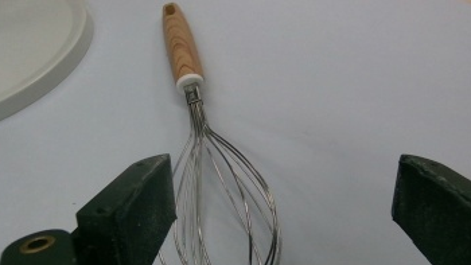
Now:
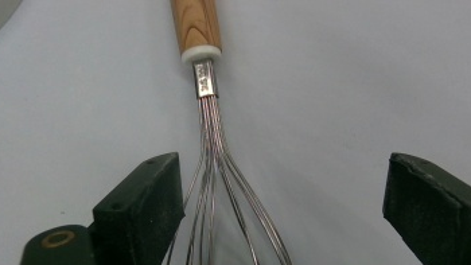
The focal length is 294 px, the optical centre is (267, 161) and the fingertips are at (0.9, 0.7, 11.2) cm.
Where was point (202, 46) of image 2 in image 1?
[190, 74]
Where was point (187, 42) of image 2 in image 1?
[180, 75]
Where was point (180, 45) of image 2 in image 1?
[175, 78]
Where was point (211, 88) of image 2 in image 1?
[198, 100]
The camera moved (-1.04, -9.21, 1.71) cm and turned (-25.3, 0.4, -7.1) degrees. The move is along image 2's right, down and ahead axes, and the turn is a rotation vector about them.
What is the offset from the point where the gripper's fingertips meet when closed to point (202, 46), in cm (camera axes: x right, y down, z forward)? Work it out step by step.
In image 1: (190, 74)
Lens distortion: small
Without the rotation = (190, 74) rotated by (25.3, -0.4, 7.1) degrees = (189, -115)
Disparity in y = -115 - 46 = -161 px
Pixels from centre = -115 - 161 = -276 px
Depth = (focal length · move down - pixels from centre · move ahead) / disparity = (294 · (-9.21) - (-276) · 1.71) / (-161) = (-2707.74 - (-471.96)) / (-161) = -2235.78 / (-161) = 13.9 cm
Right of the camera = (x - centre x) · depth / focal length = (202 - 267) · 13.9 / 294 = -3.1 cm
Down from the camera = (y - centre y) · depth / focal length = (46 - 161) · 13.9 / 294 = -5.4 cm
From the fingertips = (right, down, depth) - fingertips = (-3.1, -5.4, 13.9) - (0.9, 0.7, 11.2) = (-4.0, -6.1, 2.7) cm
Between the fingers? no
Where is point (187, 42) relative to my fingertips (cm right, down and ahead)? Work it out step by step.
In image 1: (180, 75)
Lens distortion: small
Without the rotation = (180, 75) rotated by (25.3, -0.4, 7.1) degrees = (176, -116)
Disparity in y = -116 - 42 = -158 px
Pixels from centre = -116 - 161 = -277 px
Depth = (focal length · move down - pixels from centre · move ahead) / disparity = (294 · (-9.21) - (-277) · 1.71) / (-158) = (-2707.74 - (-473.67)) / (-158) = -2234.07 / (-158) = 14.1 cm
Right of the camera = (x - centre x) · depth / focal length = (187 - 267) · 14.1 / 294 = -3.8 cm
Down from the camera = (y - centre y) · depth / focal length = (42 - 161) · 14.1 / 294 = -5.7 cm
From the fingertips = (right, down, depth) - fingertips = (-3.8, -5.7, 14.1) - (0.9, 0.7, 11.2) = (-4.7, -6.4, 2.9) cm
Between the fingers? no
